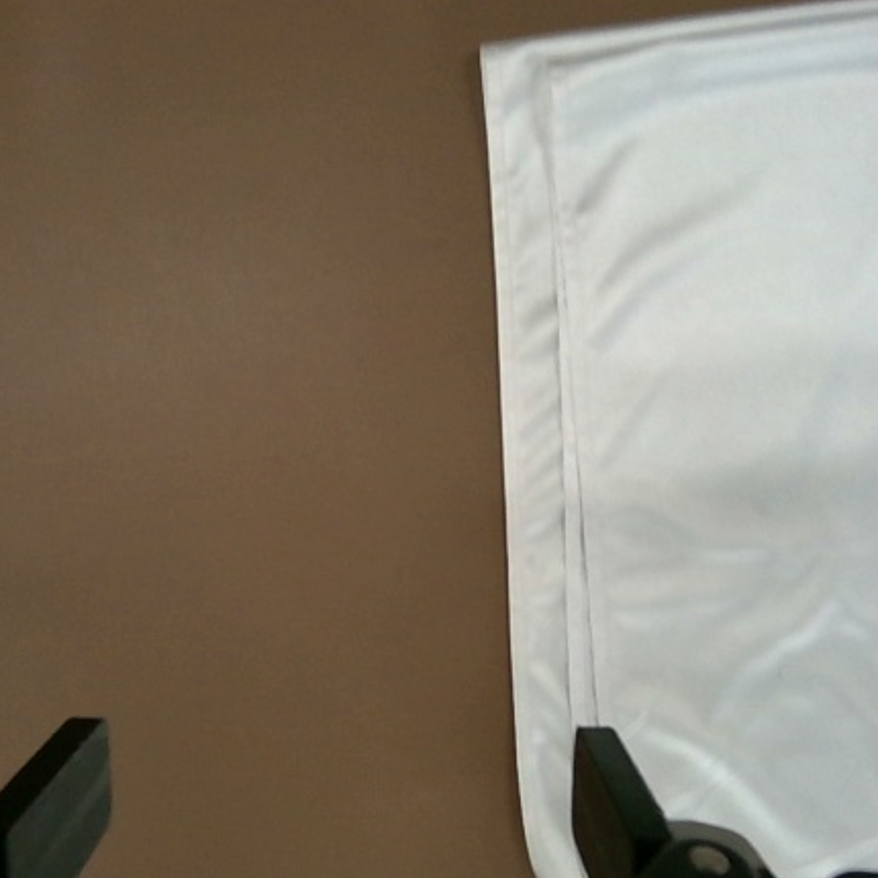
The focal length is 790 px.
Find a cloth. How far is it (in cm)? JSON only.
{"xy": [768, 215], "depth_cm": 52.9}
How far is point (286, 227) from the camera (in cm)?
54.9
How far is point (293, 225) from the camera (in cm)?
54.8
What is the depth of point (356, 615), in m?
0.589
